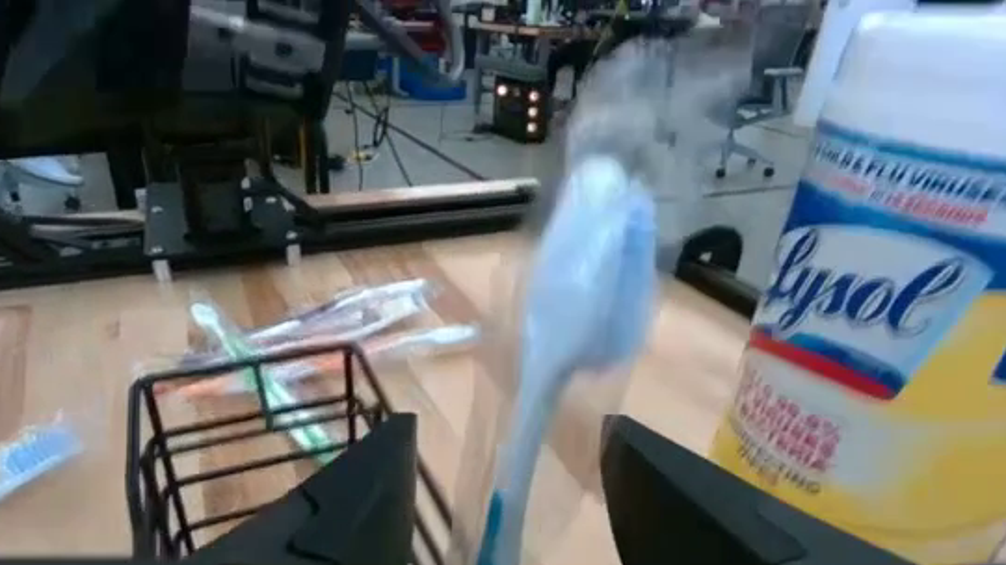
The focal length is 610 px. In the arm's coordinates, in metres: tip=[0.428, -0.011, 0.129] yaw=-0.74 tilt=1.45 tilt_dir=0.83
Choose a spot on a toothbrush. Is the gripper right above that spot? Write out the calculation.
Toothbrush: at (12, 465)
Where the gripper would land: (509, 437)
Offset right in the picture ≈ -0.207 m
Offset up in the picture ≈ 0.123 m (as if seen from straight overhead; perspective puts the point's pixel below the landing spot)
Picture right, in the arm's axes = (cos(yaw), sin(yaw)) = (cos(-0.74), sin(-0.74)) = (0.738, -0.674)
Picture up, in the arm's axes = (-sin(yaw), cos(yaw)) = (0.674, 0.738)
Move = offset right × picture right + offset up × picture up = -0.207 × (0.738, -0.674) + 0.123 × (0.674, 0.738) = (-0.070, 0.230) m
New position = tip + move = (0.428, -0.011) + (-0.070, 0.230) = (0.358, 0.219) m
Distance to move = √((-0.070)² + 0.230²) = 0.240 m
Lined up (within 0.02 m)? 0.240 ≥ 0.02, so no
